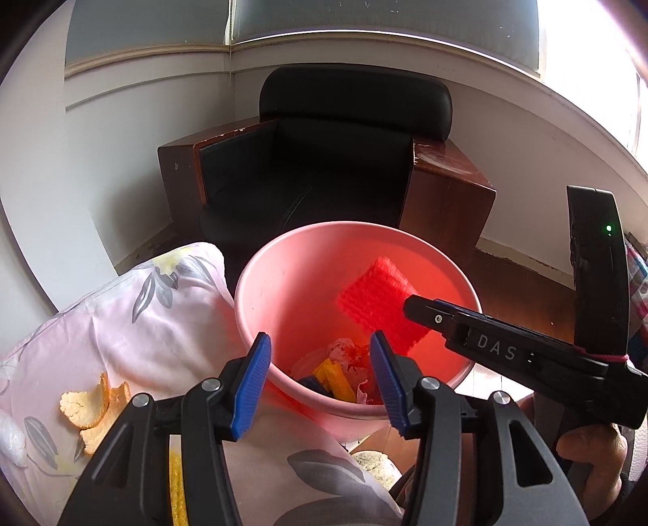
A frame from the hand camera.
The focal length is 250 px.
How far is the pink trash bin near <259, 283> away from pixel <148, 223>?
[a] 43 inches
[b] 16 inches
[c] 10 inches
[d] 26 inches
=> a
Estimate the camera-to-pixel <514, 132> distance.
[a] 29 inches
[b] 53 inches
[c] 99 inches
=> a
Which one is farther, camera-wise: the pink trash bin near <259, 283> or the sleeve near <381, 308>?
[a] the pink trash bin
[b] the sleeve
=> a
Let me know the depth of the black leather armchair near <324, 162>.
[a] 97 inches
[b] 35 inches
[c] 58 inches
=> b
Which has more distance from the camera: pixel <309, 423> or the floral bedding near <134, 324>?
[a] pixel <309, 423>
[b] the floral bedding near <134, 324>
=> b
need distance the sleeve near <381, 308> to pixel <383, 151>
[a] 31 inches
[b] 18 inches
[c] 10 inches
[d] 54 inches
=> a
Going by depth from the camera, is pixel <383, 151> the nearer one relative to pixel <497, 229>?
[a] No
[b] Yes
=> b
